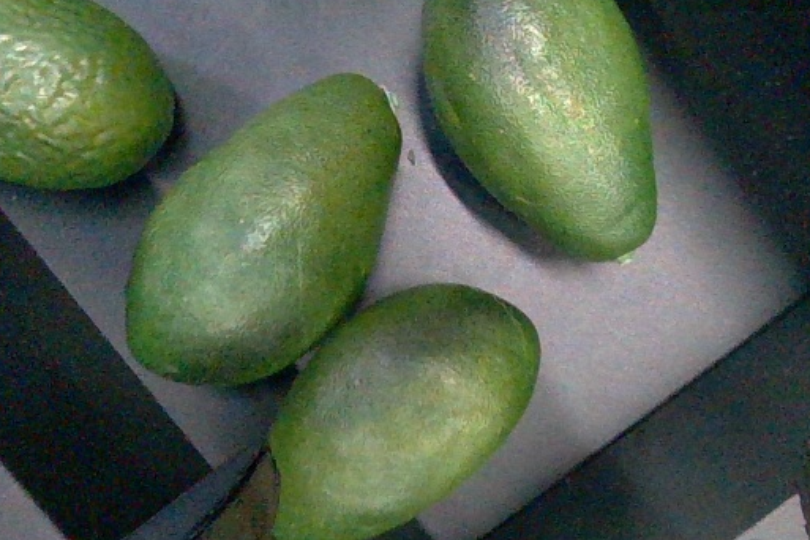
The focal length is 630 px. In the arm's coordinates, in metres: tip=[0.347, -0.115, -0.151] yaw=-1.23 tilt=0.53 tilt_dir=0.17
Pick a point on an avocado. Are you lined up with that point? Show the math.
Avocado: pixel (256, 251)
Going straight down, the gripper lands at: (479, 402)
Offset right in the picture ~ -0.054 m
Offset up in the picture ~ 0.035 m
Picture right, in the arm's axes = (cos(yaw), sin(yaw)) = (cos(-1.23), sin(-1.23)) = (0.334, -0.942)
Picture up, in the arm's axes = (-sin(yaw), cos(yaw)) = (0.942, 0.334)
Move = offset right * picture right + offset up * picture up = -0.054 * (0.334, -0.942) + 0.035 * (0.942, 0.334) = (0.015, 0.063) m
Goal = tip + move = (0.347, -0.115) + (0.015, 0.063) = (0.362, -0.052) m
Length of the move = sqrt(0.015**2 + 0.063**2) = 0.065 m
Lined up (within 0.02 m)? 0.065 >= 0.02, so no
